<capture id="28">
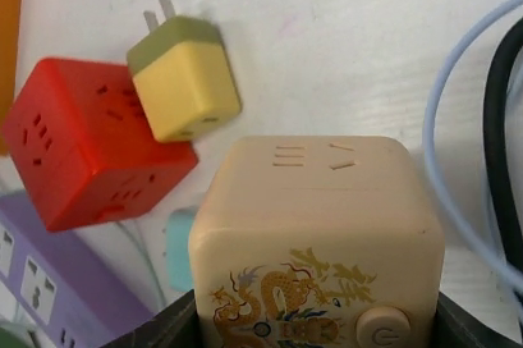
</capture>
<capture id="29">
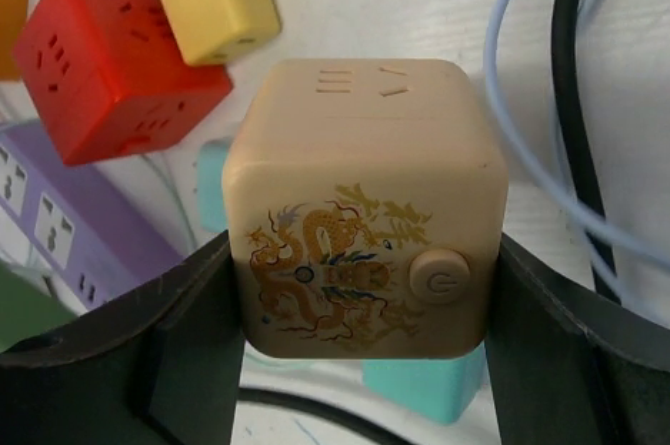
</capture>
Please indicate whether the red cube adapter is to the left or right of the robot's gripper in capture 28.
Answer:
Left
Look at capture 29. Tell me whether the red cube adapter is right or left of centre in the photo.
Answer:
Left
